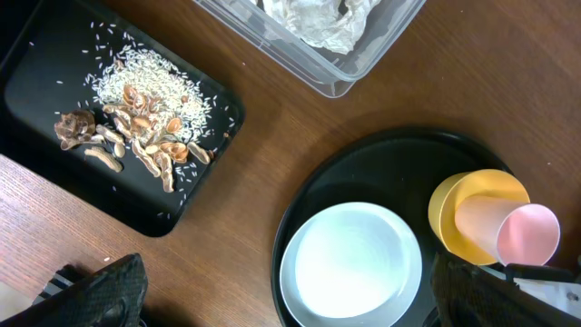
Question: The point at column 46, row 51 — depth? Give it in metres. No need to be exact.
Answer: The point at column 46, row 51 sits about 0.33 metres away.

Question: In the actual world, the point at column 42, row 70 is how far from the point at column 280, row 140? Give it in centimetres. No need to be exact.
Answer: Just about 28 centimetres.

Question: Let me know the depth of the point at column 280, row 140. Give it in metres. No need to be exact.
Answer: 0.37 metres or so.

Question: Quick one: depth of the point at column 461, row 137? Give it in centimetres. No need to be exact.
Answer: The depth is 37 centimetres.

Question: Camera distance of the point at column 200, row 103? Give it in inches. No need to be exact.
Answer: The depth is 14 inches.

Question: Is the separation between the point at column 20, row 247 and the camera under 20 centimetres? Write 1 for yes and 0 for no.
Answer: 0

